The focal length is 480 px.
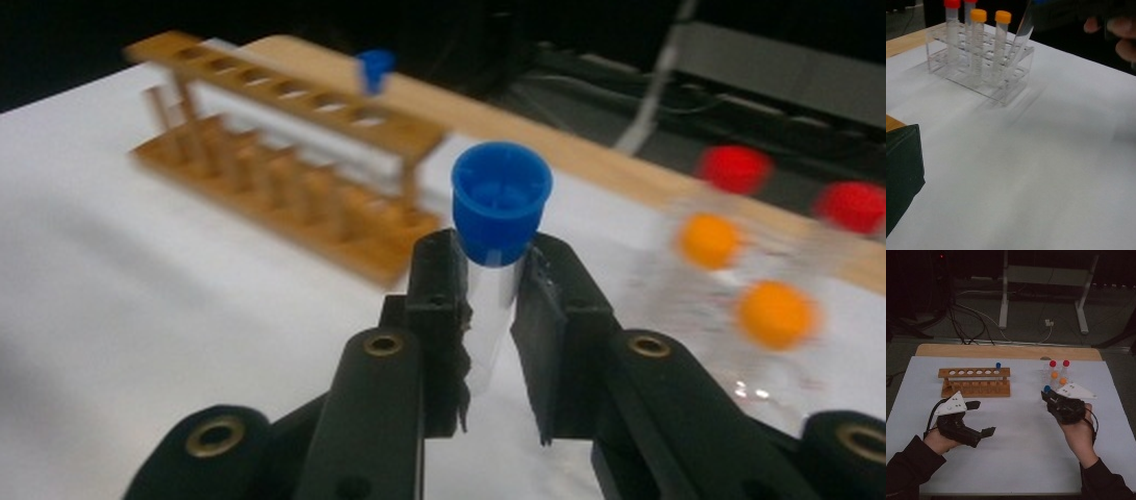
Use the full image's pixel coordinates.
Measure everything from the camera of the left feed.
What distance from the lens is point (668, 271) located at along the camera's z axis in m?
0.187

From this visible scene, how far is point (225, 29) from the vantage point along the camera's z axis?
128.7 centimetres

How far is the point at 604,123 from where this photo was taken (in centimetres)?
169.4

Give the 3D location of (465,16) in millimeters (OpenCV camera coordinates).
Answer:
(66, -709, 1430)

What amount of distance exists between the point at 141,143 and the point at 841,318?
1.751 ft

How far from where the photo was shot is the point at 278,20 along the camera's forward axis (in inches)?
56.61

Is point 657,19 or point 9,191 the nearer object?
point 9,191

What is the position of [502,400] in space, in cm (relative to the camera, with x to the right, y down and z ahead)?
(3.1, 7.9, 25.0)

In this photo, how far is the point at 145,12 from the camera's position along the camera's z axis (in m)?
1.061

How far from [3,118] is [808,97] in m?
1.750

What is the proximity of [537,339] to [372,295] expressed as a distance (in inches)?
8.51

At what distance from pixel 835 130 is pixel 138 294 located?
86.11 inches

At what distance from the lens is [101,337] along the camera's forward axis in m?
0.260

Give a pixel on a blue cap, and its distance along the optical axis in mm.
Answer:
(502,195), 72 mm

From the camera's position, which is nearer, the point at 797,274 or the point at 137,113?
the point at 797,274

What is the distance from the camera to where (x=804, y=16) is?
147.6cm

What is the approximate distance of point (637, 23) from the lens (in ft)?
6.195

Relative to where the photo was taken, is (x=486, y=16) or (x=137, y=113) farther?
(x=486, y=16)
